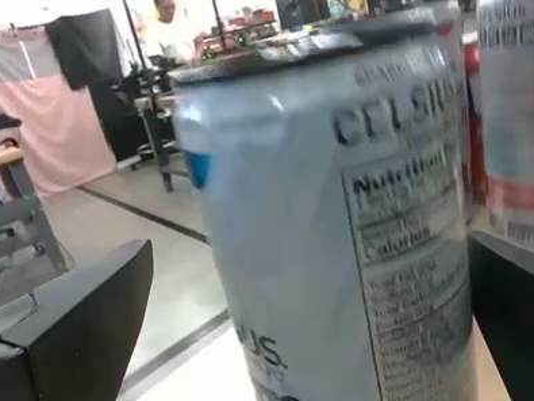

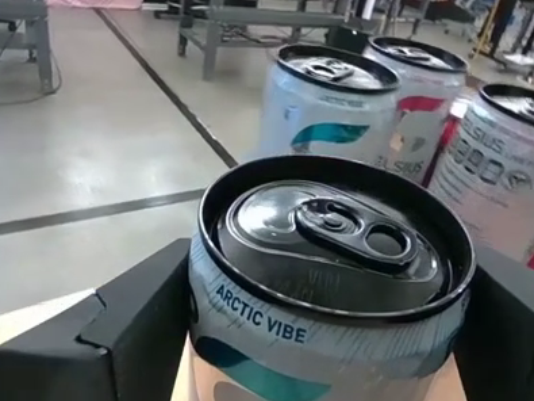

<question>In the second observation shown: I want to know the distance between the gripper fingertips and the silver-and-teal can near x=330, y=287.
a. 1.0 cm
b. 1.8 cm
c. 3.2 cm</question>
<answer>c</answer>
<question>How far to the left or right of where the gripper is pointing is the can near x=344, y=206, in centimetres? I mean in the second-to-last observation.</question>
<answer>0.4 cm right</answer>
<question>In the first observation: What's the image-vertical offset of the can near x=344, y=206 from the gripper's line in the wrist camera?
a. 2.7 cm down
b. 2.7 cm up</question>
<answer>b</answer>
